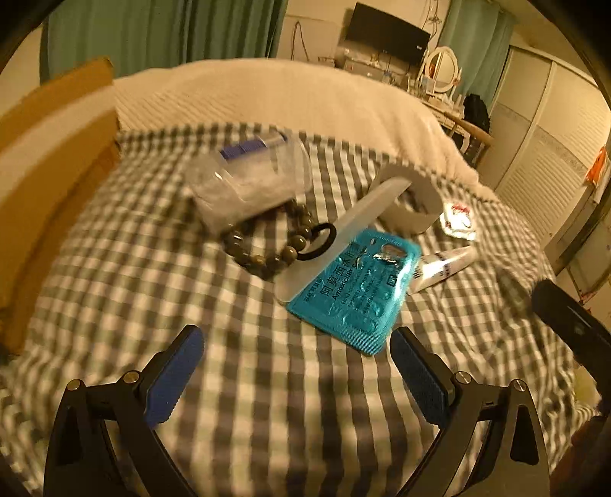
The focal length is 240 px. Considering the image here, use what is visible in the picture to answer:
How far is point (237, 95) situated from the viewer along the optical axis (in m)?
0.28

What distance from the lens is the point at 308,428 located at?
0.10 metres

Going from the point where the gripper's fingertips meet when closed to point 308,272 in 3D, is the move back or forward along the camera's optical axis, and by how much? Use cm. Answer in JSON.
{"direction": "forward", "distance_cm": 3.4}

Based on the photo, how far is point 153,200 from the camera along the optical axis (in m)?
0.18

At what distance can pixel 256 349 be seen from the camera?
0.13 metres

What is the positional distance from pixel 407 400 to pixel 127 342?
0.17m

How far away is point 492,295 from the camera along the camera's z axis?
0.581 ft

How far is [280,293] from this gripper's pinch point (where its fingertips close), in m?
0.03

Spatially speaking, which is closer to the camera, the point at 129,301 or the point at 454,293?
the point at 129,301

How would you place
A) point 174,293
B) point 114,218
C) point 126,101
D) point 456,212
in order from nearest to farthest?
1. point 174,293
2. point 114,218
3. point 456,212
4. point 126,101

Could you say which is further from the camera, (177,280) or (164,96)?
(164,96)

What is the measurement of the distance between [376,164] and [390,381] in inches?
9.52

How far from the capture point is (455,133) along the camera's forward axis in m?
1.51

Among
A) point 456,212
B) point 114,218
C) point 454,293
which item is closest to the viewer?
point 114,218

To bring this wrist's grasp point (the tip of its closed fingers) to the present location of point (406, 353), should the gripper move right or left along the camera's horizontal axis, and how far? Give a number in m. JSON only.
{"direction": "right", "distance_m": 0.048}

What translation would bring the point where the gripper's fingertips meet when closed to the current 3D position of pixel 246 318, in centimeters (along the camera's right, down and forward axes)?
(-3.0, 0.0, 0.9)

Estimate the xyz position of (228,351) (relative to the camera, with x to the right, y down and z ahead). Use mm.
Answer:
(-38, 50, 121)

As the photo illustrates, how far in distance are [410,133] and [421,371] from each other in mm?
409

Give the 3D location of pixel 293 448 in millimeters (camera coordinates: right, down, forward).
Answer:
(-2, 94, 91)

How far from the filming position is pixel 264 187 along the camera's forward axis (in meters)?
0.16

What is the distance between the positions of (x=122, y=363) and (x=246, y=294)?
92 millimetres

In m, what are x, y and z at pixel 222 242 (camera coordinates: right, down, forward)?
(-0.055, -0.014, 0.168)

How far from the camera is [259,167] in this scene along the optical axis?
150 millimetres

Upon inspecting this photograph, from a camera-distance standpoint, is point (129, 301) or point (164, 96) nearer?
point (129, 301)

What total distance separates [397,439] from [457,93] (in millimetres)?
2631

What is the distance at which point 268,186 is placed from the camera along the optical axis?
0.520 feet

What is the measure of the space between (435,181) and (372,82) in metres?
0.38
